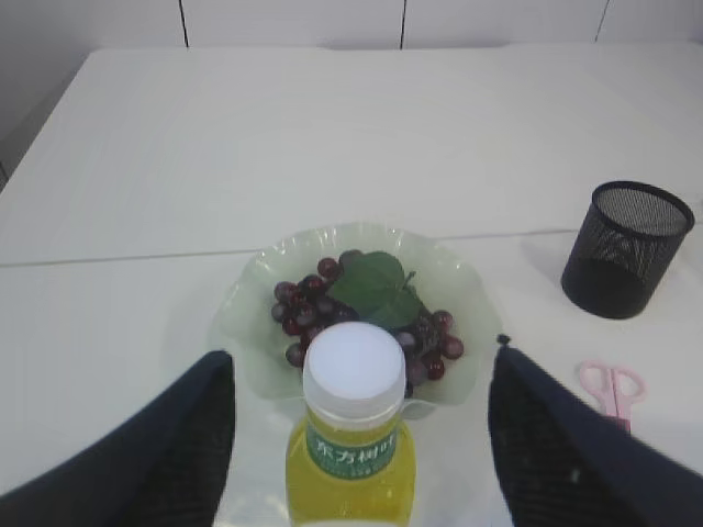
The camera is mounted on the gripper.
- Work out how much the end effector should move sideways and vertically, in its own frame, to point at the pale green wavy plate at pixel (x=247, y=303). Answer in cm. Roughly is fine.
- left 9 cm / down 14 cm
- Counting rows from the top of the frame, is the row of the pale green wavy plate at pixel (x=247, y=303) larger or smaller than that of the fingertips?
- smaller
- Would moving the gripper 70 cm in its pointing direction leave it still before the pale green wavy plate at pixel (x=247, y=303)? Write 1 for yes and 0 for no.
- 0
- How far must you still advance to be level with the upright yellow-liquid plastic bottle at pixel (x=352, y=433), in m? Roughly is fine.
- 0.07 m
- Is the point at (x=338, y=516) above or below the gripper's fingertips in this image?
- below
